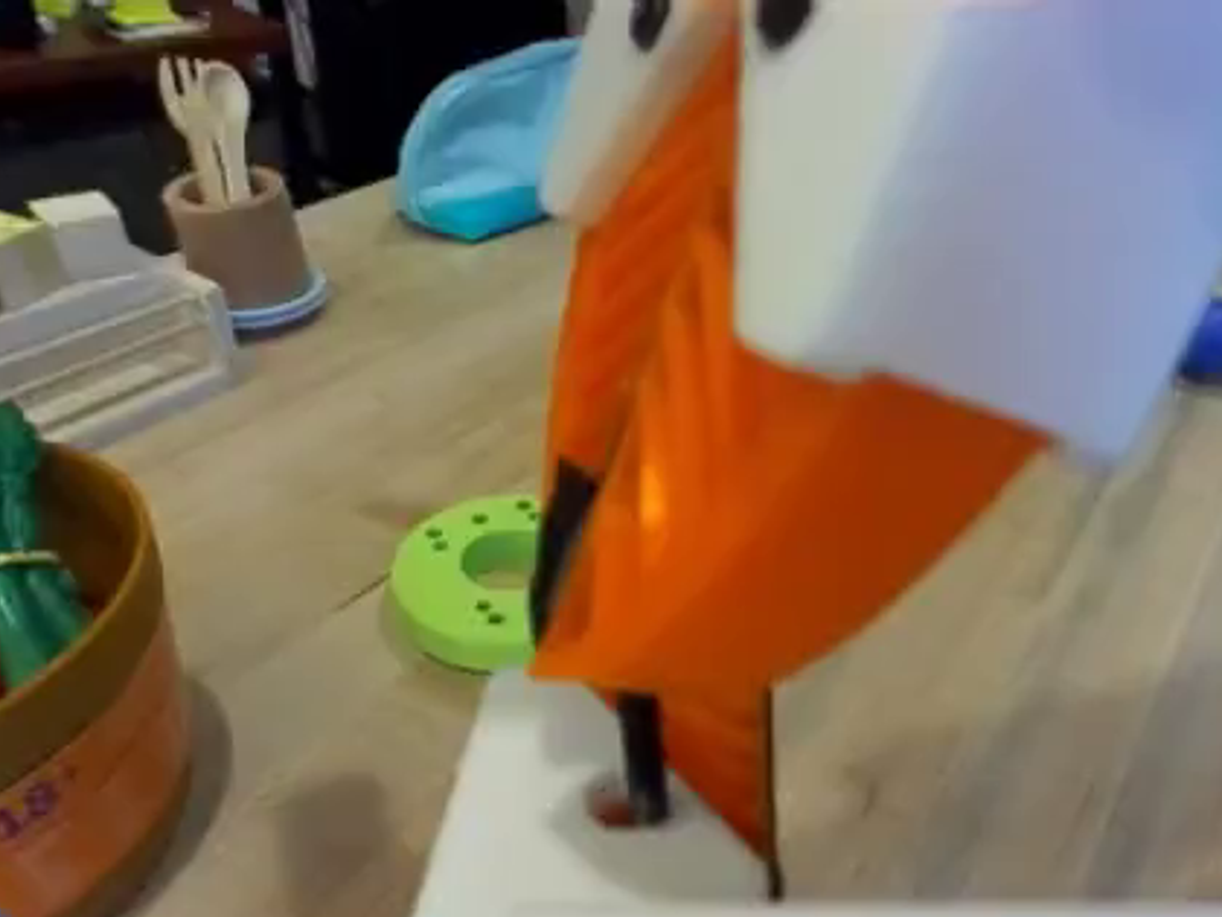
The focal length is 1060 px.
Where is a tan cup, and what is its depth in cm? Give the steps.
Position in the image: (242, 237)
Endpoints: (185, 254), (296, 220)
Span in pixels = sqrt((296 - 185)**2 + (254 - 220)**2) = 116 px
Actual span ~ 5.6 cm
Distance = focal length * actual span / span in pixels = 1060 * 5.6 / 116 = 51.2 cm
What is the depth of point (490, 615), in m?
0.382
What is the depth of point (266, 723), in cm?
35.9
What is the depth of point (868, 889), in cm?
32.9
